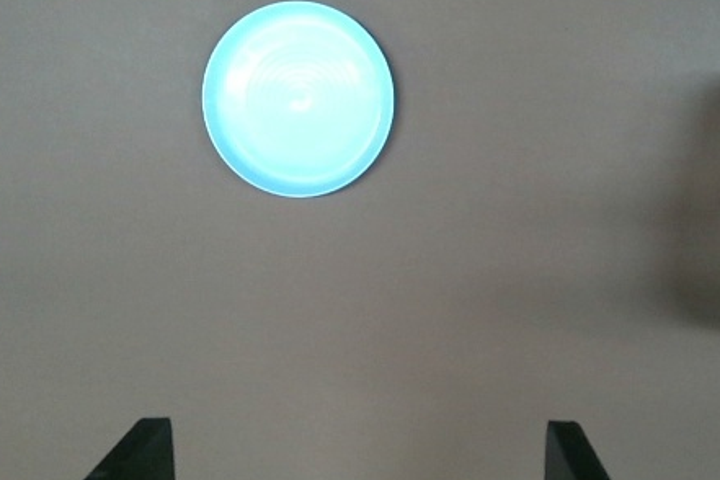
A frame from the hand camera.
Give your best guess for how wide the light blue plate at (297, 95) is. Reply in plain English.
The light blue plate at (297, 95) is roughly 0.184 metres across.
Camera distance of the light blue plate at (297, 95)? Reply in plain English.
Relative to the camera, the light blue plate at (297, 95) sits at a depth of 0.614 metres.
